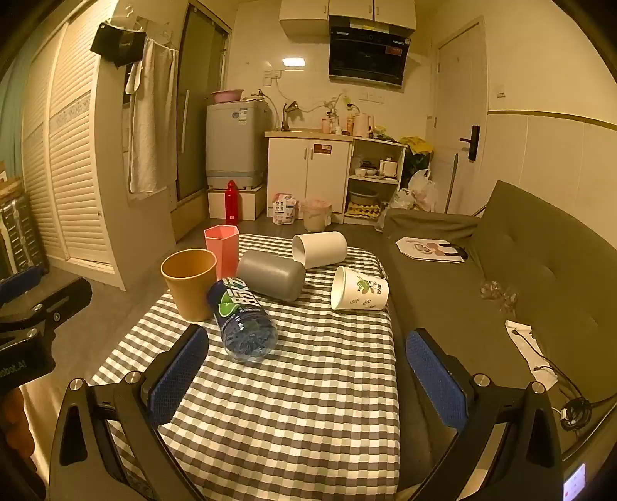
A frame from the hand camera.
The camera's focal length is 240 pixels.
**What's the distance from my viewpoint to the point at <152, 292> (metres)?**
1.111 m.

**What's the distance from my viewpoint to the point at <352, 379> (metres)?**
0.267 m.

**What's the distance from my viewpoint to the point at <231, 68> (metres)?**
1.827 m.

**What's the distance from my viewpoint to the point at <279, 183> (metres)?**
2.041 m.

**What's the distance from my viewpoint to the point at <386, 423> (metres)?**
0.208 m.

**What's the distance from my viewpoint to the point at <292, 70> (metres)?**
1.828 m.

